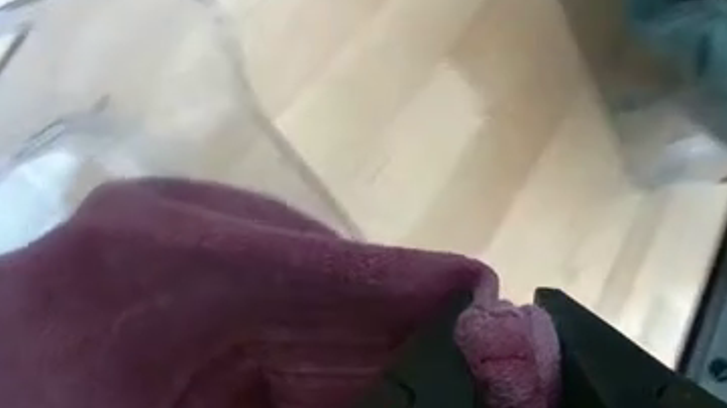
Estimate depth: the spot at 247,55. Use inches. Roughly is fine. Somewhere near 13 in.
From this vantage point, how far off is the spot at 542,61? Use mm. Maybe 454 mm.
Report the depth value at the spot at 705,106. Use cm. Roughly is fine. I'd say 40 cm.
